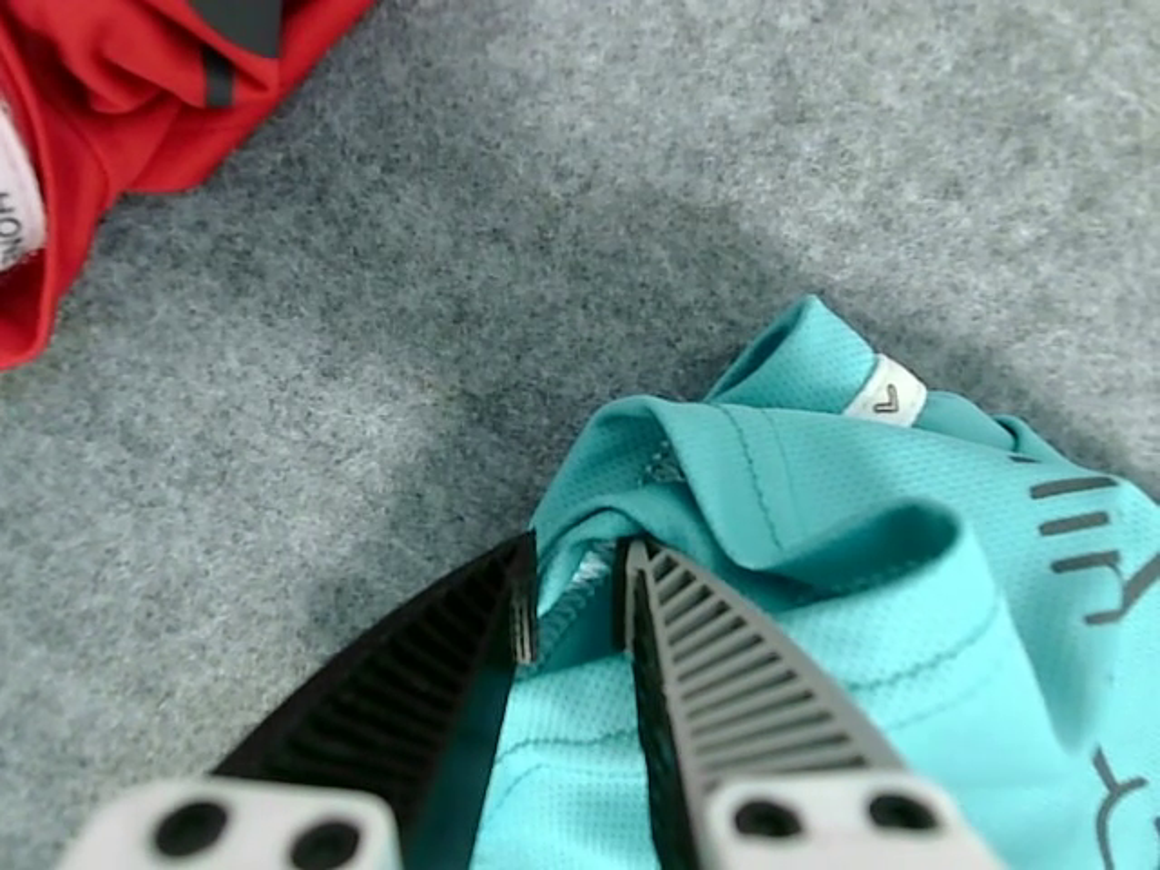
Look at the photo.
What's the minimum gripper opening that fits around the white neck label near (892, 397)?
1.0cm
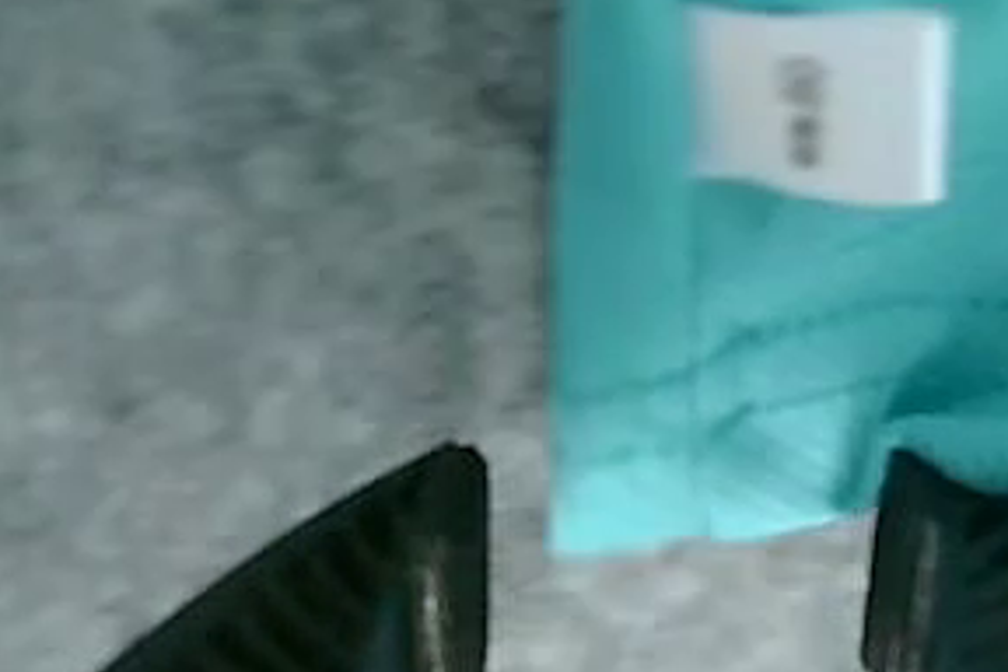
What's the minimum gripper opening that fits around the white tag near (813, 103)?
1.4cm
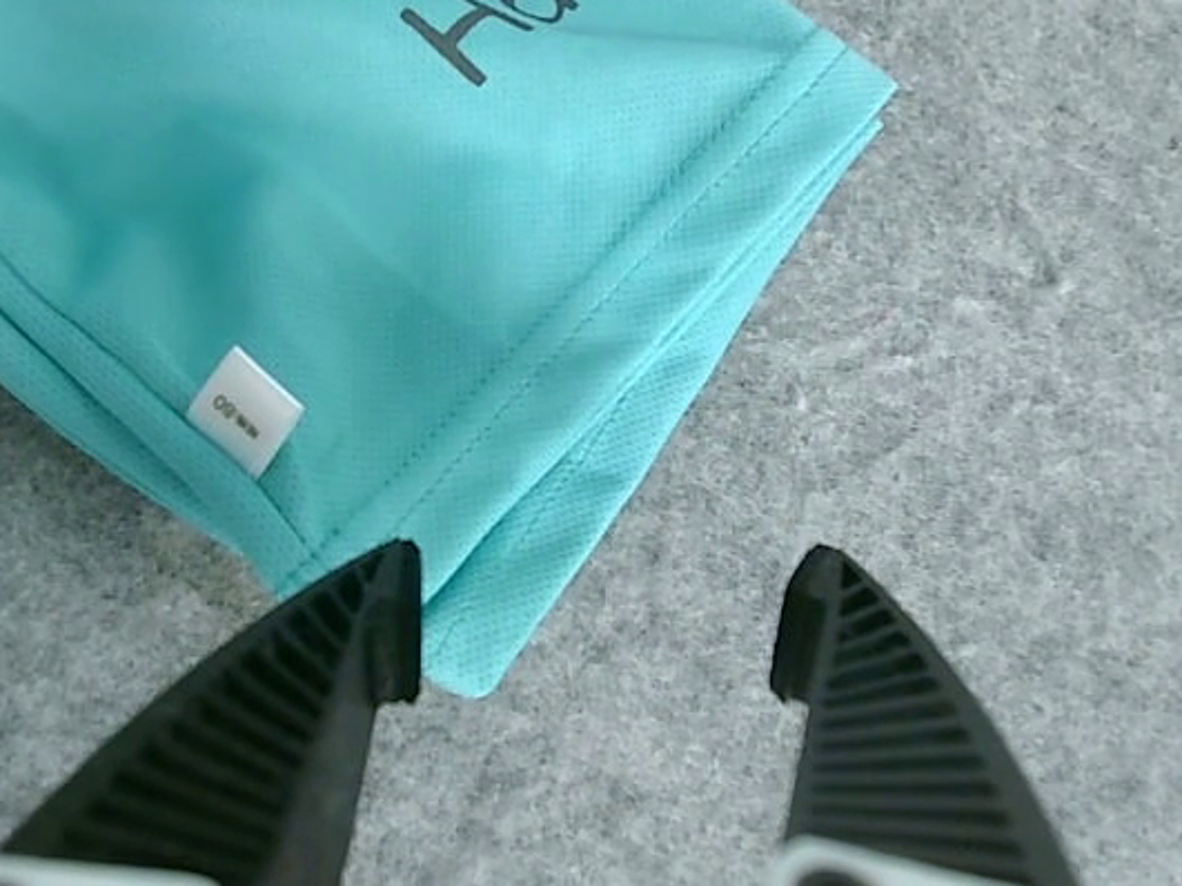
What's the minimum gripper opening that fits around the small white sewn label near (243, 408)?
1.6cm
